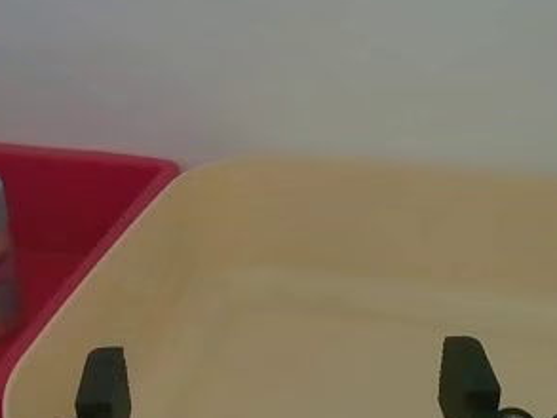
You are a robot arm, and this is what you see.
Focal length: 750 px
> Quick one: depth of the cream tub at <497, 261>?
0.376 m
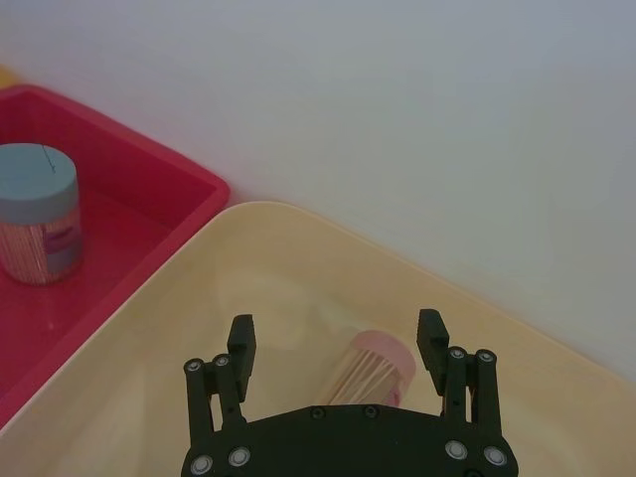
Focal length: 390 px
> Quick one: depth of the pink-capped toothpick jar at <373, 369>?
0.269 m
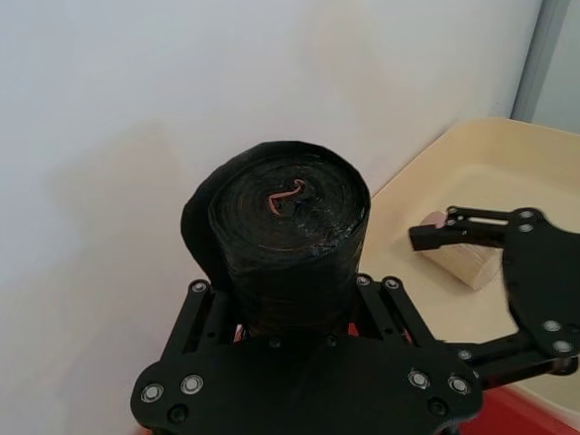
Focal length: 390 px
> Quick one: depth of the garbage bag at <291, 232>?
0.108 m
